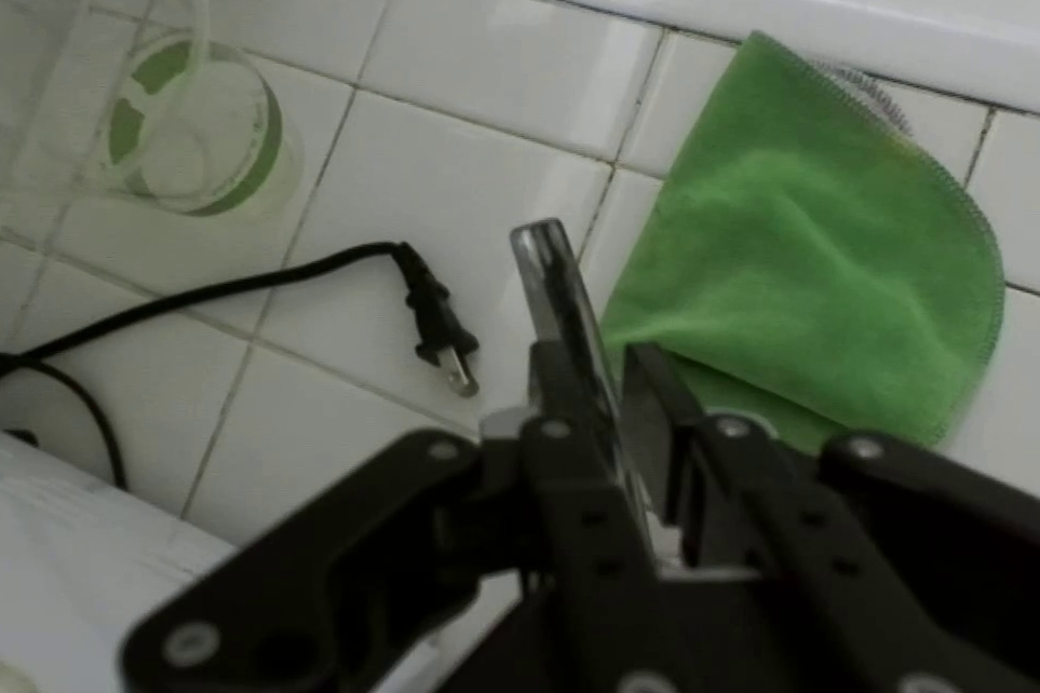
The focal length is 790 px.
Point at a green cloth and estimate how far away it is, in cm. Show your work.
Position in the image: (821, 227)
Edge pixels: (657, 191), (999, 337)
Size in pixels = sqrt((999 - 657)^2 + (337 - 191)^2) = 372 px
True size ≈ 11.6 cm
Distance = focal length * true size / size in pixels = 790 * 11.6 / 372 = 24.6 cm
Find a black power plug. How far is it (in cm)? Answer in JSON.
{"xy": [435, 320], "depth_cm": 28.8}
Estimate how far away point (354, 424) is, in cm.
30.7
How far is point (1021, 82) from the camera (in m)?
0.265
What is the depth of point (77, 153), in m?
0.354
